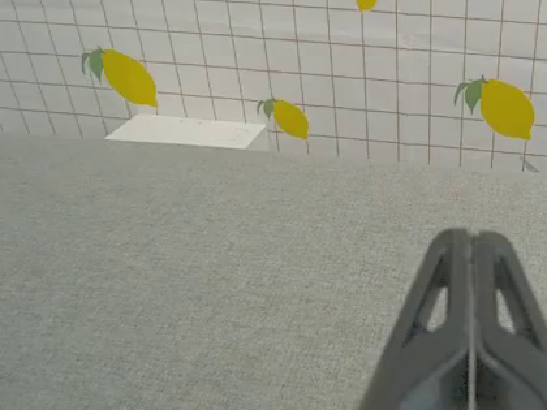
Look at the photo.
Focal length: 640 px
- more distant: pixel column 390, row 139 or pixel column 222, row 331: Pixel column 390, row 139.
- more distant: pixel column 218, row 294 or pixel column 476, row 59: Pixel column 476, row 59.
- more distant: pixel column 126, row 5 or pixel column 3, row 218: Pixel column 126, row 5.
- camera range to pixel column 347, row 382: 10.9 inches.
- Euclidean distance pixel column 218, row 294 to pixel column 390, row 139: 26.8 inches.
